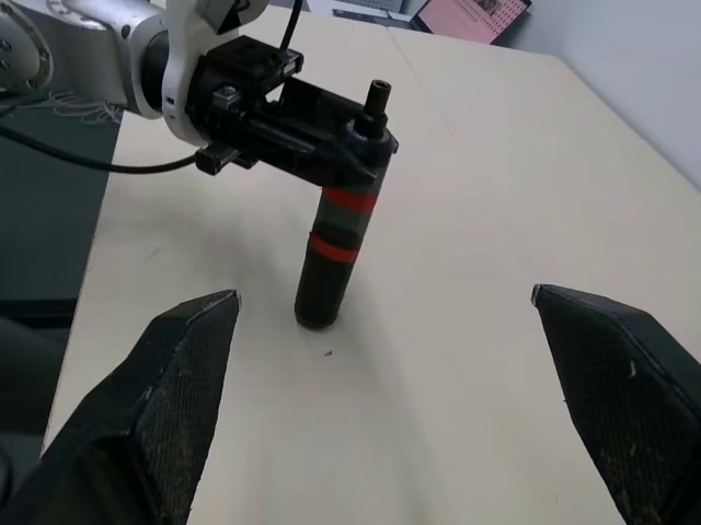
- Any idea how far the surface at x=342, y=255 is from the surface at x=169, y=417, in millimeters?
- 194 mm
- What is the range offset of the surface at x=228, y=34 behind the surface at x=122, y=376, in millimeters?
- 166 mm
- Compute the depth of the surface at x=370, y=374 in camera coordinates. (Unit: millimeters)
- 289 mm
- How far away from the viewer does the surface at x=567, y=293 sit, in millimeters?
- 92 mm
- Could you check which is nearer to the camera, the surface at x=254, y=313 or the surface at x=342, y=255?
- the surface at x=342, y=255
- The surface at x=228, y=34 and the surface at x=370, y=374: distance, in millimeters?
- 222 mm
